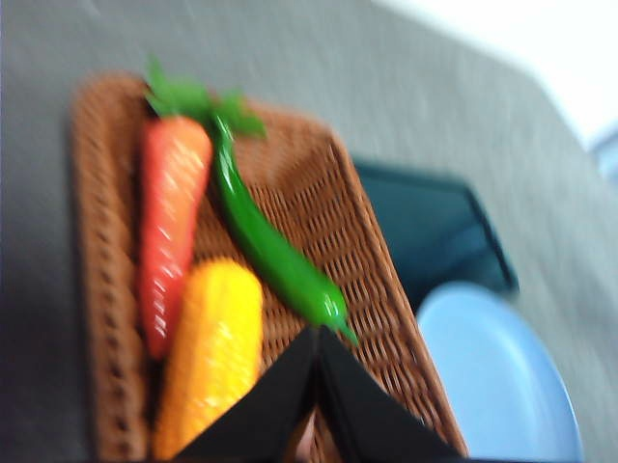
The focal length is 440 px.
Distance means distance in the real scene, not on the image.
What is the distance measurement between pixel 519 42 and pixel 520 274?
0.639m

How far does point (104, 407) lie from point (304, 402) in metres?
0.119

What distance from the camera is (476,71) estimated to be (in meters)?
0.842

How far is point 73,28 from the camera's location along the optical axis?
349 mm

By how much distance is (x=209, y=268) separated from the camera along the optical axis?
0.804 feet

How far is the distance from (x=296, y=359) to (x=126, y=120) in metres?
0.225

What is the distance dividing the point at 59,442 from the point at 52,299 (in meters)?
0.074

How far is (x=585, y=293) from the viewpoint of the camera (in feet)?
1.998

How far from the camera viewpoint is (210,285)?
23.8 centimetres

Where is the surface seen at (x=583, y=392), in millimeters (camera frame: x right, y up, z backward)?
(288, -178, -484)

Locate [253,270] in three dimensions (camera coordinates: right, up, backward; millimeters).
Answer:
(-48, -28, -306)

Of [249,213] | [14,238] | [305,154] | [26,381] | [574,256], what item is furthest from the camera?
[574,256]

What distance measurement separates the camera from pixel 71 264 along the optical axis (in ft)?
0.843

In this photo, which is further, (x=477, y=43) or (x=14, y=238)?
(x=477, y=43)

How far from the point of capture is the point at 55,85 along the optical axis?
0.313 metres

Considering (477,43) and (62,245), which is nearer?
(62,245)

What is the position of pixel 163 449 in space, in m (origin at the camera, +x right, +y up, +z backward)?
(-0.067, -0.093, -0.188)

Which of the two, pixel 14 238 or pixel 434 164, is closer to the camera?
pixel 14 238

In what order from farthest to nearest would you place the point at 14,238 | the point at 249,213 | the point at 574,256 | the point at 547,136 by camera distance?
the point at 547,136 > the point at 574,256 > the point at 249,213 > the point at 14,238

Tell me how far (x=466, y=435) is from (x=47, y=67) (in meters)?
0.425

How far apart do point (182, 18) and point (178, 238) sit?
28.3 centimetres

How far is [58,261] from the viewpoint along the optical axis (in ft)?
0.832

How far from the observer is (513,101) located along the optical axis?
87.2 centimetres
